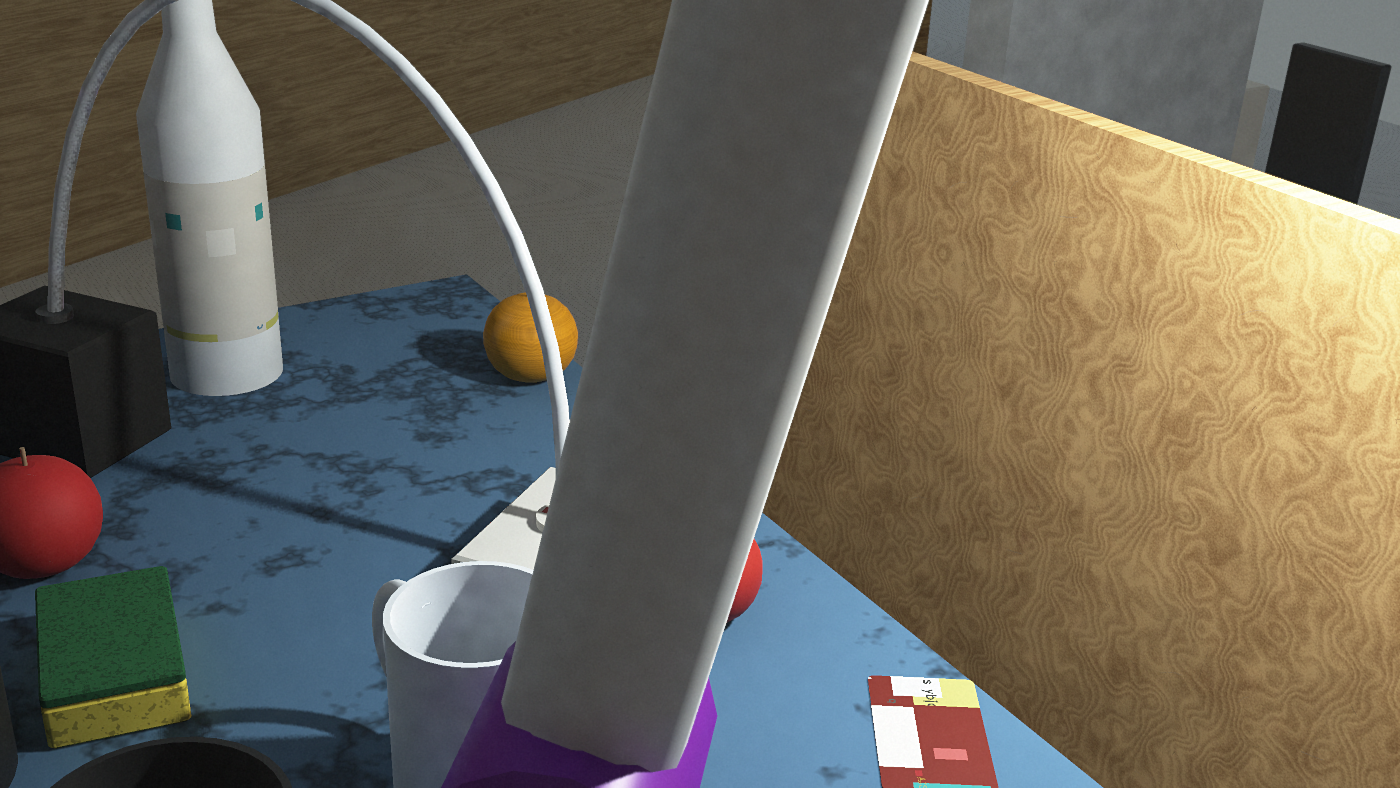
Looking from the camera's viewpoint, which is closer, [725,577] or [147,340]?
[725,577]

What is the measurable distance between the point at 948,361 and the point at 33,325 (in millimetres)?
605

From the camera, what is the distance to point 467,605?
26.27 inches

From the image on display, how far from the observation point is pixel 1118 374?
3.035 feet

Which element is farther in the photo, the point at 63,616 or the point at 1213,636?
the point at 1213,636

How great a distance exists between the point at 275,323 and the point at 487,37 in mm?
3563

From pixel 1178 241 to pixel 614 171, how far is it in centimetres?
342.3

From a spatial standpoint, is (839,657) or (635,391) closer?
(635,391)

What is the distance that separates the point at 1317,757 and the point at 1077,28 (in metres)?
1.29

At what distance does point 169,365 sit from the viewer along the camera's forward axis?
39.87 inches

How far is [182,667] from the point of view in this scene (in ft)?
2.26

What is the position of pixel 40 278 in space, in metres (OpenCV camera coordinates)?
(-1.484, -0.260, 3.329)

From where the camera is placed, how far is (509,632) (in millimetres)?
674

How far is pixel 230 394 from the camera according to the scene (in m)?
1.00

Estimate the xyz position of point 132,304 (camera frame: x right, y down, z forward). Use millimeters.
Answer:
(-1236, -195, 3221)

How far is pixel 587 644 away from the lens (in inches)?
16.46

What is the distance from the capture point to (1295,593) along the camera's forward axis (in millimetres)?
844
